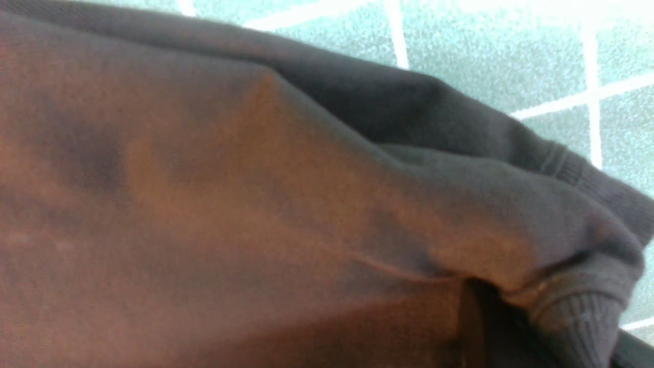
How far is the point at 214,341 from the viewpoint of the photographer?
5.04 inches

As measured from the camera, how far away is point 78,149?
0.112 meters

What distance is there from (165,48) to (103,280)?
0.062 metres

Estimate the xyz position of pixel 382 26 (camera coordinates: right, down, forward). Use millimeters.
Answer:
(11, -41, 114)

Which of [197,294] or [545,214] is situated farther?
[197,294]

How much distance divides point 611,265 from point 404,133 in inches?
2.10

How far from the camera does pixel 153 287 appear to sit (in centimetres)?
12.2

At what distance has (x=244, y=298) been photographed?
0.122 metres

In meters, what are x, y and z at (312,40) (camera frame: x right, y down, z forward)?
(-0.006, -0.037, 0.114)

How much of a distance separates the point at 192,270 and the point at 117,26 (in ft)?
0.203

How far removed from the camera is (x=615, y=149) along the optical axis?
0.128 meters

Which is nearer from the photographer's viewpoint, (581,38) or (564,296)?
(564,296)

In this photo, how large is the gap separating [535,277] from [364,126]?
2.04 inches

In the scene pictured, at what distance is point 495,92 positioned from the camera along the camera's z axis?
0.397 ft

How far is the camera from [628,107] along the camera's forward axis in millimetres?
124

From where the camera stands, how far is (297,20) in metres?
0.112

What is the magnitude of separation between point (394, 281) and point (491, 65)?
0.060 m

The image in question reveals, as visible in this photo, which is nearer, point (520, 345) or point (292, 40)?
point (520, 345)

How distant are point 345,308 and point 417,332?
0.019 m

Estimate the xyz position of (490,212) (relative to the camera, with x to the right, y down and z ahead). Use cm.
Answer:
(3.3, 0.4, 10.0)

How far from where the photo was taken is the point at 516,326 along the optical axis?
93 millimetres
